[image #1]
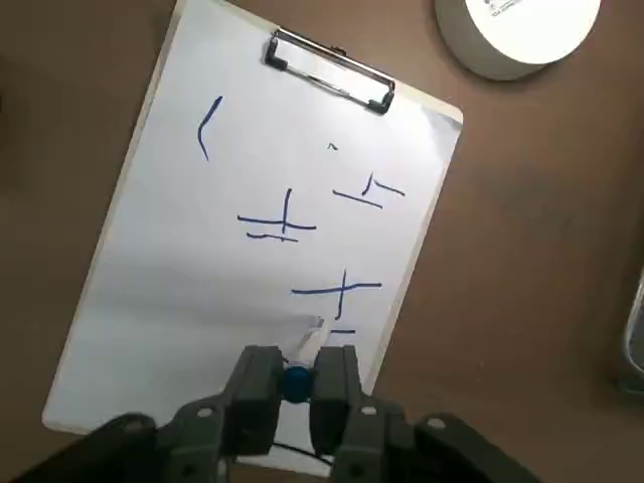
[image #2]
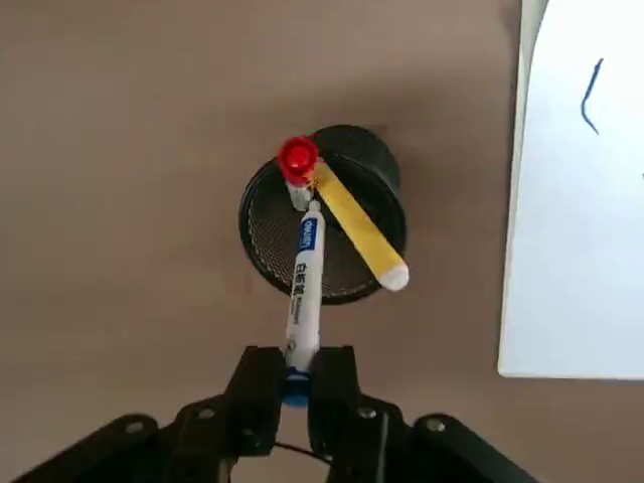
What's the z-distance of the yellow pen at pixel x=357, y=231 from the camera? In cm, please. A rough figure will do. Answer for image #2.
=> 20 cm.
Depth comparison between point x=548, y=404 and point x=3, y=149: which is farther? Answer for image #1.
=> Point x=548, y=404.
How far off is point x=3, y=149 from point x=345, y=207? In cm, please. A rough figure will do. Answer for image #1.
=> 22 cm.
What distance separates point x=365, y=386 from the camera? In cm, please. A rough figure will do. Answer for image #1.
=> 31 cm.
